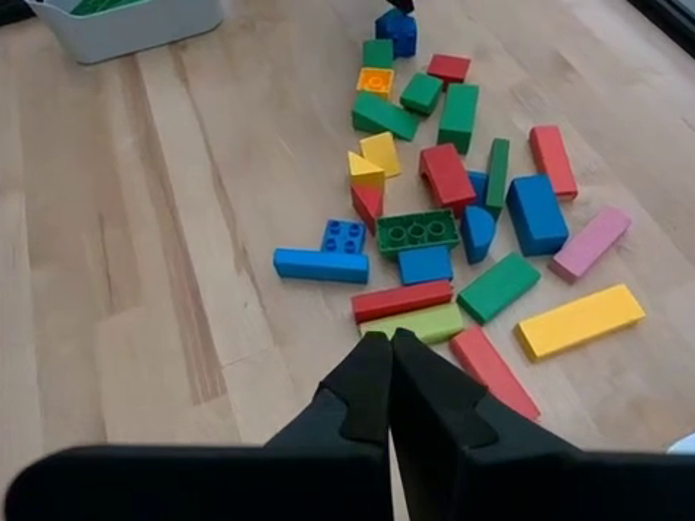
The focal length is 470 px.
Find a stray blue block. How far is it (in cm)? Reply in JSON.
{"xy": [538, 219], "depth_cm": 37.1}
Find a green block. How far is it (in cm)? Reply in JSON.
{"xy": [498, 286], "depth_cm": 36.3}
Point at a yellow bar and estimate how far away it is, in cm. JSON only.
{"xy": [605, 311], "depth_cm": 34.6}
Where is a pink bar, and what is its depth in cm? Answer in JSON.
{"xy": [586, 247], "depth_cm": 37.3}
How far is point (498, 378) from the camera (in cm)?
33.0
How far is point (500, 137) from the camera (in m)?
0.421
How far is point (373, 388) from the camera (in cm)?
7.4
